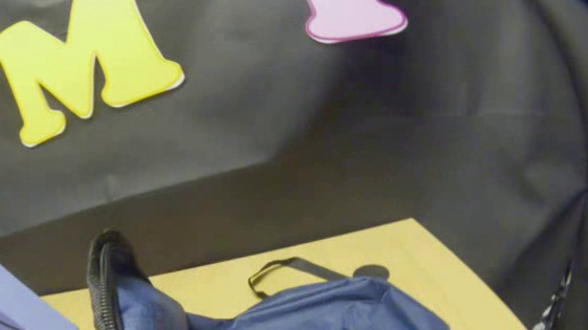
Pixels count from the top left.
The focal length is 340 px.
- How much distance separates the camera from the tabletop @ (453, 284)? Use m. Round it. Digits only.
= 0.42
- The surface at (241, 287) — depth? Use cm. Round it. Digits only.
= 49
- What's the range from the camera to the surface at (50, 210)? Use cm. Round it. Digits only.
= 51
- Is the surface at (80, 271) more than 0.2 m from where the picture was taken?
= Yes
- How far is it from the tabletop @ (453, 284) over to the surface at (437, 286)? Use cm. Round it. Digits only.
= 3
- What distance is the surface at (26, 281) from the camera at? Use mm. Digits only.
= 521
